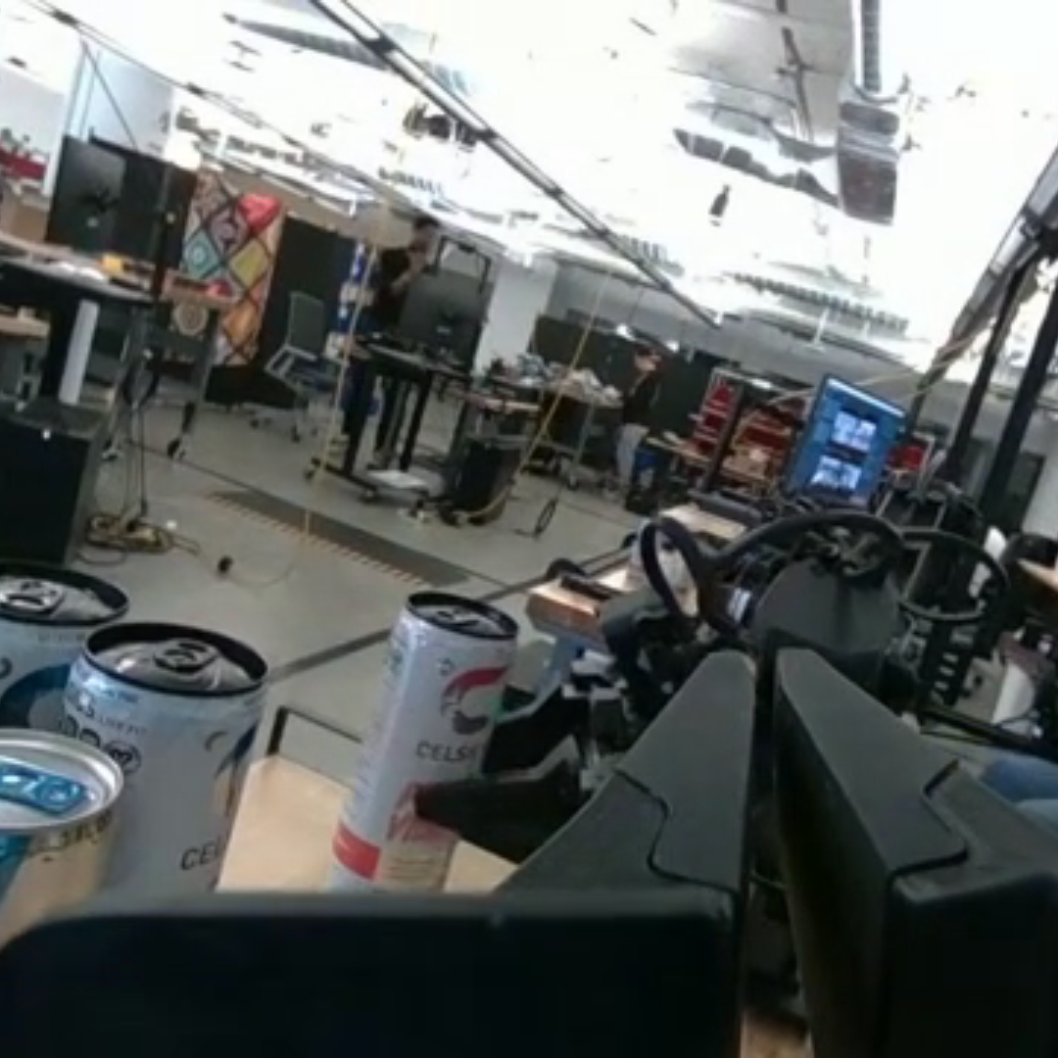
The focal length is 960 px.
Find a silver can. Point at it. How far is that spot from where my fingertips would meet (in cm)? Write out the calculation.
Where the fingertips would meet: at (755, 703), depth ≈ 11.0 cm
Silver can: at (168, 677), depth ≈ 28.4 cm
Forward = object depth - fingertip depth = 28.4 - 11.0 = 17.4 cm
Right of the fingertips ≈ -15.9 cm
Down from the fingertips ≈ 2.3 cm
Total distance = √(forward² + right² + down²) = √(17.4² + (-15.9)² + 2.3²) = 23.7 cm
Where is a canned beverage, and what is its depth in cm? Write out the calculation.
Pixel: (456, 636)
Opposite edges: (372, 735), (479, 765)
Apparent size = √((479 - 372)² + (765 - 735)²) = 111 px
Real size ≈ 5.0 cm
Distance from the camera = focal length · real size / apparent size = 960 · 5.0 / 111 = 43.2 cm
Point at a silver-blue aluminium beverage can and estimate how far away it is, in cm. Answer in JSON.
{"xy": [36, 783], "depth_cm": 24.7}
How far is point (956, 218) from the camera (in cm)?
494.9
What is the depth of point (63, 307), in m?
3.59
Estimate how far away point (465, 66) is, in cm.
509.6
